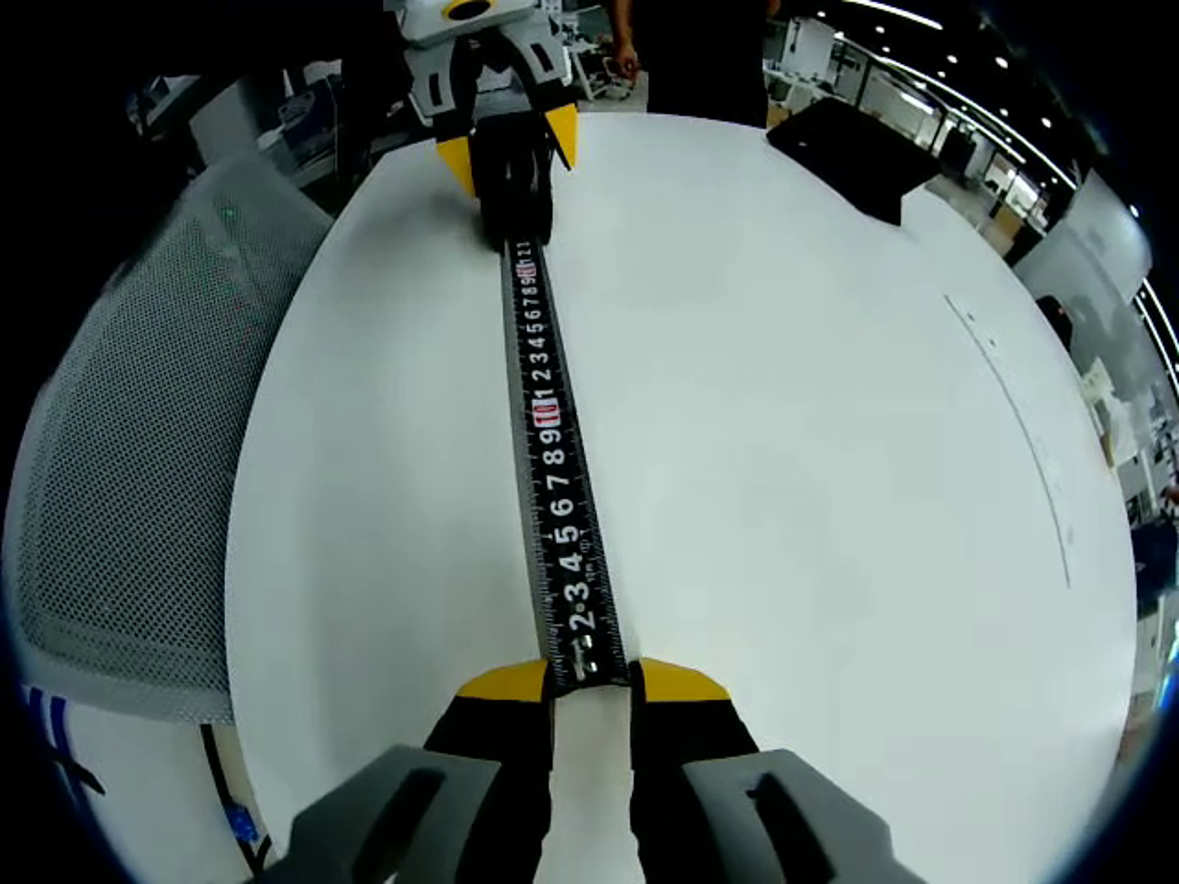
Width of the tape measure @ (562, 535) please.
Around 26 mm
